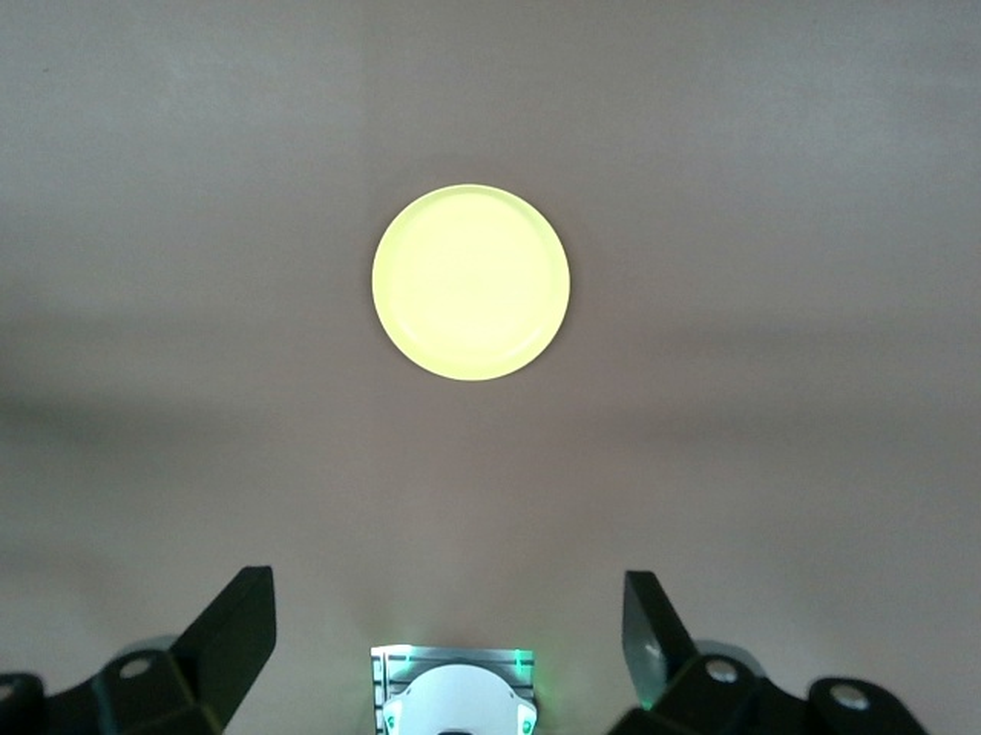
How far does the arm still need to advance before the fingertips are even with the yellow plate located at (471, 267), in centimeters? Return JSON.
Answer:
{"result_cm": 41.4}
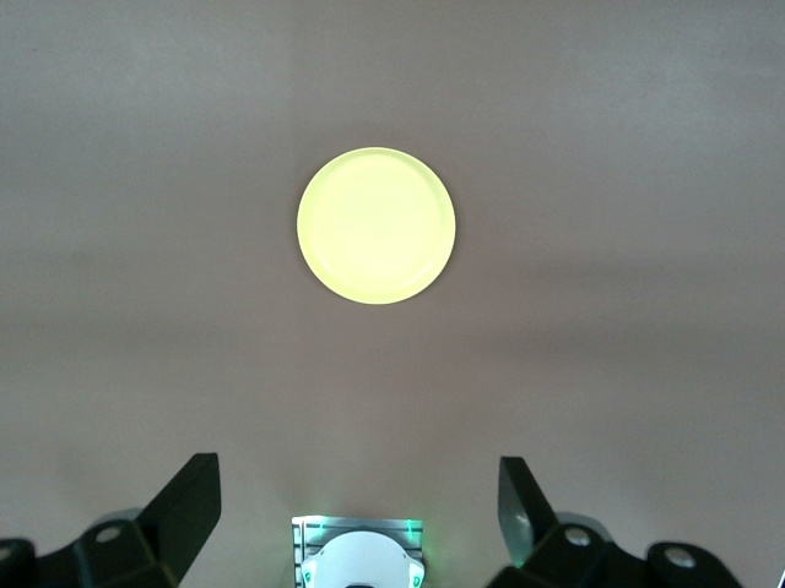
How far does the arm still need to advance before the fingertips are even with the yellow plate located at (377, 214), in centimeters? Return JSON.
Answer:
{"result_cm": 41.4}
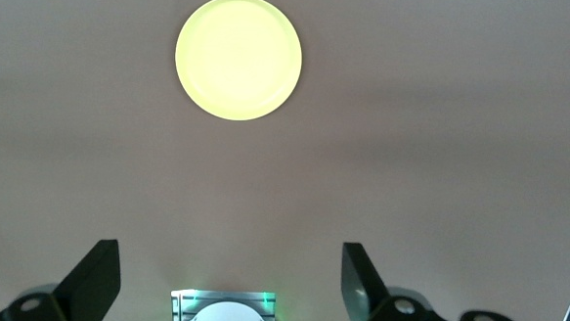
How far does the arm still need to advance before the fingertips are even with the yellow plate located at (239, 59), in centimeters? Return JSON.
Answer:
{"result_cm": 41.6}
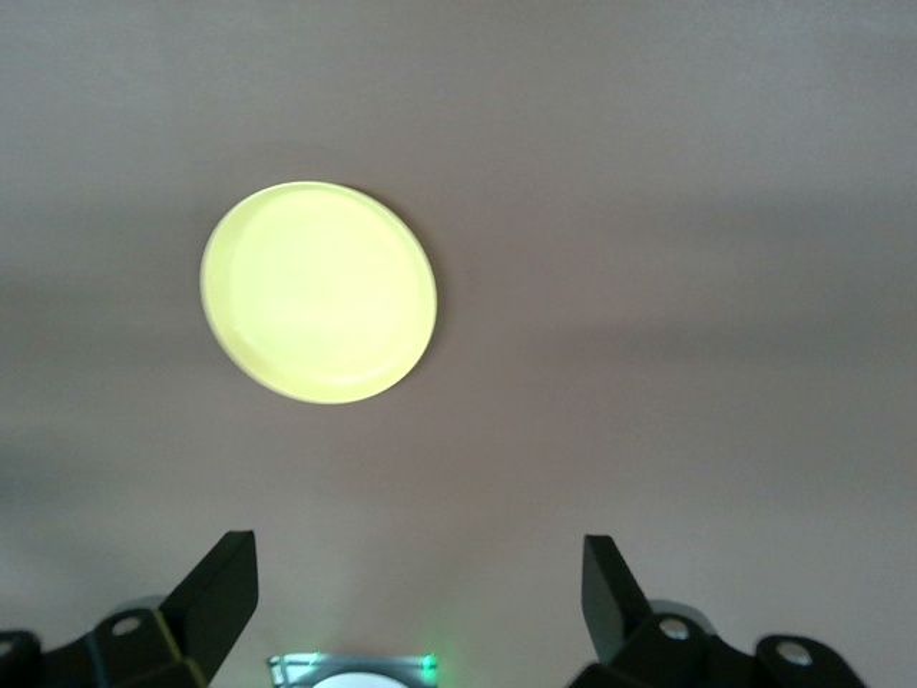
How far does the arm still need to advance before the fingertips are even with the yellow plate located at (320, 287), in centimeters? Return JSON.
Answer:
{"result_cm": 29.6}
